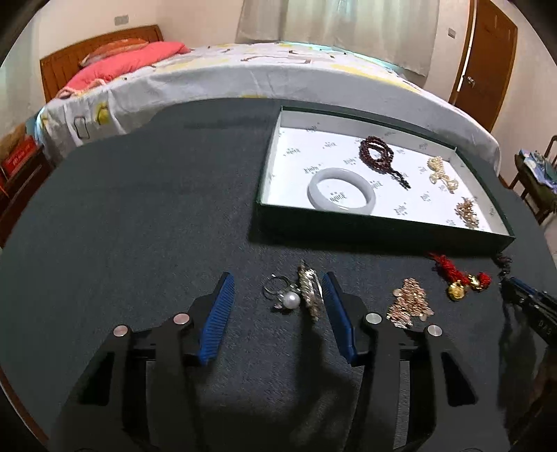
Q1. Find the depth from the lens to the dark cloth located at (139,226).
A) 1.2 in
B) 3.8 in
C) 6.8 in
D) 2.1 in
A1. C

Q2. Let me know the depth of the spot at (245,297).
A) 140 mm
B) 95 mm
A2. A

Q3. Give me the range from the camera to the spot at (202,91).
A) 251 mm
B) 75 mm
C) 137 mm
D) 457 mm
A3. D

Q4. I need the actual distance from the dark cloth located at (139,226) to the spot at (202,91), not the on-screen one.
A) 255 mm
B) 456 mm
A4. B

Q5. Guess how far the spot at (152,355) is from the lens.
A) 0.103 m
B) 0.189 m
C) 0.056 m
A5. C

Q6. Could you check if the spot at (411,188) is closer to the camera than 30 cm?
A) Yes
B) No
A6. A

